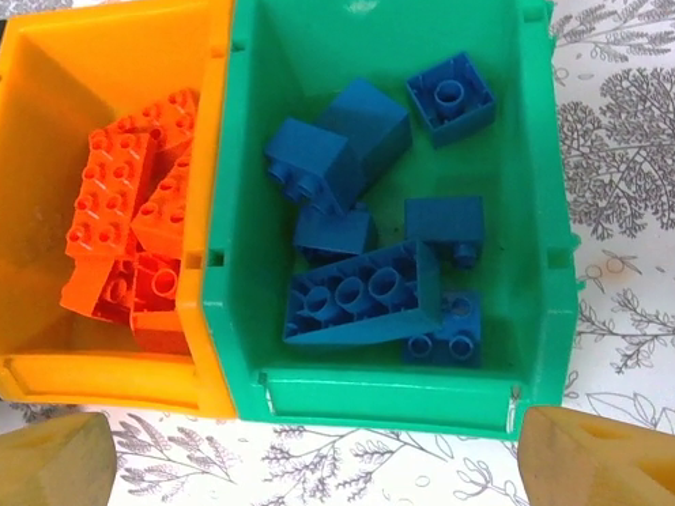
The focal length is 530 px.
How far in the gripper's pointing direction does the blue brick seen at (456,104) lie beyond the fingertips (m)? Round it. 0.17 m in the pointing direction.
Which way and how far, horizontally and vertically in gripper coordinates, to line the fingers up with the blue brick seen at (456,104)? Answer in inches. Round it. The gripper should go 3 in right and 1 in up.
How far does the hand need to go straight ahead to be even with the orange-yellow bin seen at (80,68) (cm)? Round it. 22 cm.
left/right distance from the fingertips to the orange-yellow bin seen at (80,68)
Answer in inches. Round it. 5 in left, roughly.
